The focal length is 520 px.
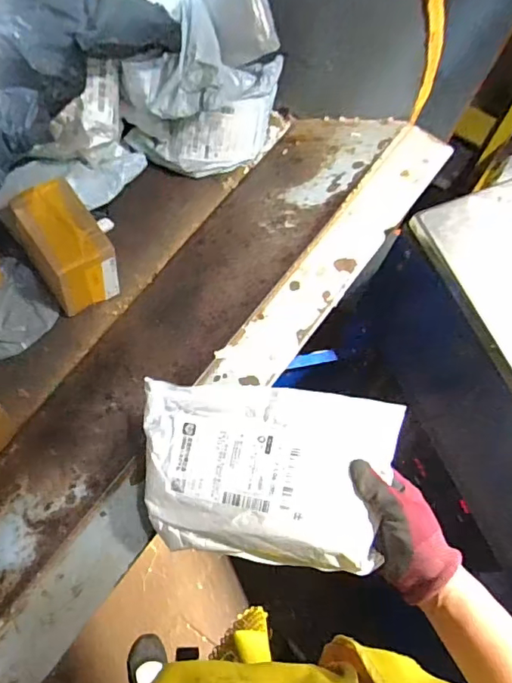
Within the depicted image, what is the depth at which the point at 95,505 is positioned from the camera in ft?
1.624

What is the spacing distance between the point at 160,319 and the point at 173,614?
0.860 m

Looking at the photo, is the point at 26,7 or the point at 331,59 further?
the point at 331,59

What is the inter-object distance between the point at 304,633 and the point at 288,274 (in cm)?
87.0

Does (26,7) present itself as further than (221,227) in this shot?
No

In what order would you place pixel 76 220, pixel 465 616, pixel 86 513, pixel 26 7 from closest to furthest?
pixel 465 616, pixel 86 513, pixel 26 7, pixel 76 220

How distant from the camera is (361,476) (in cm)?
46.1

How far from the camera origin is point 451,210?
0.702 metres

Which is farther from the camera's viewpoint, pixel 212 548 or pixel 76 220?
pixel 76 220

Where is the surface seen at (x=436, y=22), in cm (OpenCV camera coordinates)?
(19.6, -34.3, 73.1)

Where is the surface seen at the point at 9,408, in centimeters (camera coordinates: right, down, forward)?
(-30.5, 8.5, 60.5)

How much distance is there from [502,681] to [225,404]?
320 millimetres

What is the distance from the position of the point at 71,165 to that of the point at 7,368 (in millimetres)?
305

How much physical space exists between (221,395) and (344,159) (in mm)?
443

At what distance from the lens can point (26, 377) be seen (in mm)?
631

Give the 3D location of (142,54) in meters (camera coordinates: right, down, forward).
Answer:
(-0.138, -0.311, 0.679)

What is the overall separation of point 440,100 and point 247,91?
981mm

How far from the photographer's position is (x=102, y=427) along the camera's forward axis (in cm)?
56.5

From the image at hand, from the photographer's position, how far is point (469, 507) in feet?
2.385

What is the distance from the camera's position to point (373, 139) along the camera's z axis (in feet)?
2.614

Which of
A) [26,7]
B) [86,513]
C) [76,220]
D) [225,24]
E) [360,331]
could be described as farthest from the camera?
[360,331]

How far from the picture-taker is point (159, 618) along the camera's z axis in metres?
1.143

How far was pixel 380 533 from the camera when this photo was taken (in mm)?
455
